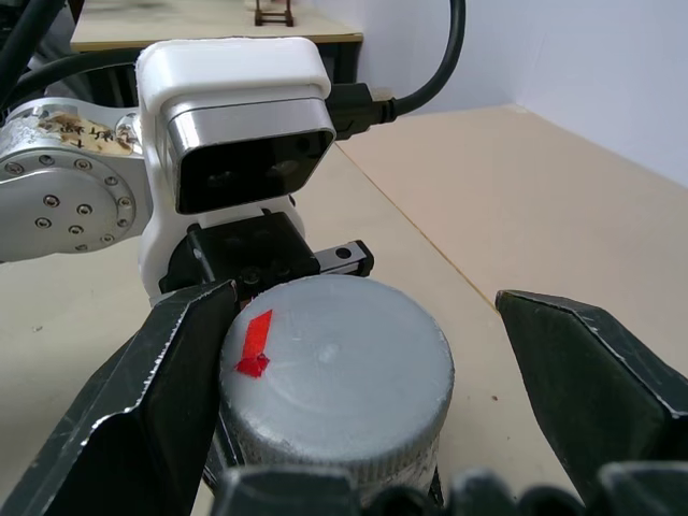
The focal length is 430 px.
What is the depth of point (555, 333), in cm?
7.8
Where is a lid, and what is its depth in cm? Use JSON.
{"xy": [335, 370], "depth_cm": 8.0}
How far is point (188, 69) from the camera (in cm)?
9.7
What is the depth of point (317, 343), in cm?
8.5
